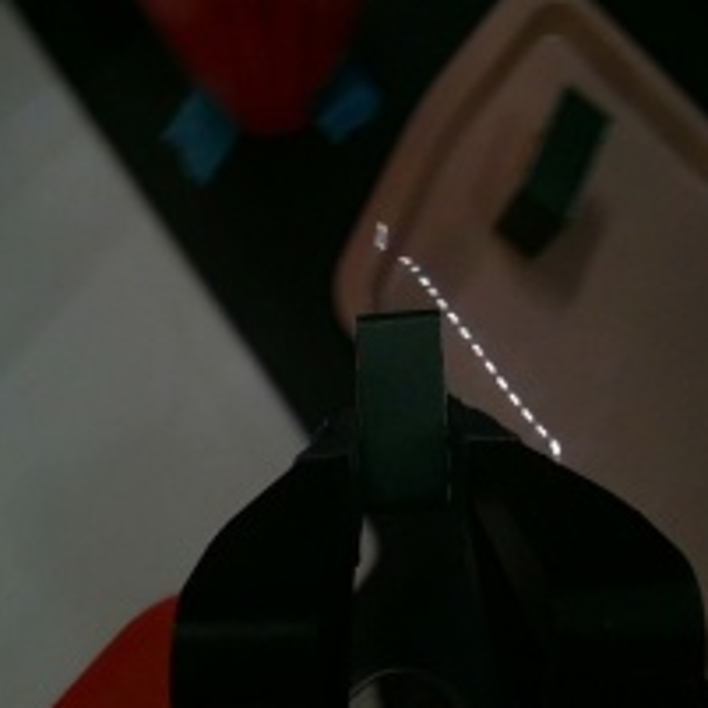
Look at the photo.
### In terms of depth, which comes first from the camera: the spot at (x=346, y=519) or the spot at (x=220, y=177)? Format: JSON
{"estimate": "spot at (x=346, y=519)"}

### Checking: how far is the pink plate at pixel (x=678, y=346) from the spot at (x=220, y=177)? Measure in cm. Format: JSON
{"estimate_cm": 21.4}

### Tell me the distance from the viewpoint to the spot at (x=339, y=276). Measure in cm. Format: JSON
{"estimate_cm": 23.9}

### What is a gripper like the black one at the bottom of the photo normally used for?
Grasping and moving objects

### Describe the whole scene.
In a dimly lit view, a black gripper holds a dark green block near a pinkish tray with a raised rim. Another dark green block rests on the tray, and a dotted line of white light runs across it. A red object with blue pieces beside it is at the top, and a pale surface is on the left.

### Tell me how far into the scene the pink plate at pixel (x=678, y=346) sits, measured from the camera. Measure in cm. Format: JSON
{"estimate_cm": 24.3}

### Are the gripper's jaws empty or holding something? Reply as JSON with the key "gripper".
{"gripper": "holding something"}

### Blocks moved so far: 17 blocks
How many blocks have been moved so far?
17 blocks

